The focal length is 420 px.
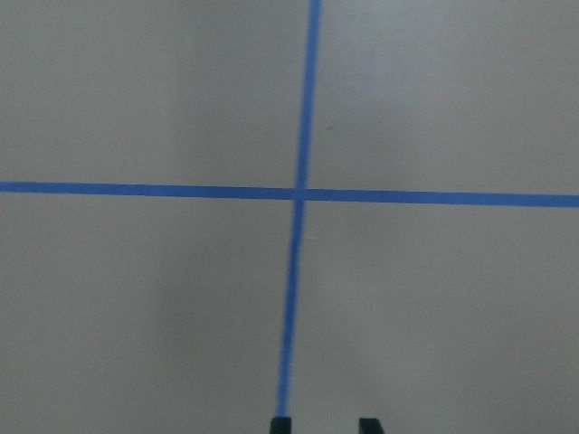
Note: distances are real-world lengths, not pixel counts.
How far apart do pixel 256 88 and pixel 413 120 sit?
13.9 cm

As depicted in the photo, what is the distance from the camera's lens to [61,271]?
14.69 inches

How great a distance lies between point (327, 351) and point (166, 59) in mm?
293

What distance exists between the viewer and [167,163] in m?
0.370

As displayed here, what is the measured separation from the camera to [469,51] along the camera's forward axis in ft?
1.168

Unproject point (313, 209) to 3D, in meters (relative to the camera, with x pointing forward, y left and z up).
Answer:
(0.362, -0.021, 0.005)

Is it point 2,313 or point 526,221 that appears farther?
point 2,313

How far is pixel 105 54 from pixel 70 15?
49 millimetres

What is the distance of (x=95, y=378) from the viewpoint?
37.0cm

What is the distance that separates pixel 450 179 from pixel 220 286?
0.219 metres

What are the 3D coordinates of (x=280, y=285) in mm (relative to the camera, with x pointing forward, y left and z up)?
(363, 8, -61)

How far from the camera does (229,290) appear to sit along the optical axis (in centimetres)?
36.5

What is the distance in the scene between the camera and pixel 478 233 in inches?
13.94

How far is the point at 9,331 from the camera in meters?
0.374

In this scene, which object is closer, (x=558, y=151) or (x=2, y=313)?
(x=558, y=151)

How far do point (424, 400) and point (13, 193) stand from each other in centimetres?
40.7

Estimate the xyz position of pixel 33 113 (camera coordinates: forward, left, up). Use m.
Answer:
(0.377, 0.233, 0.093)

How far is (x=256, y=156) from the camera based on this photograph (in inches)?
14.41

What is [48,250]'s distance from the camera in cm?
37.4

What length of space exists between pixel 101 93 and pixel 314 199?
0.213 metres
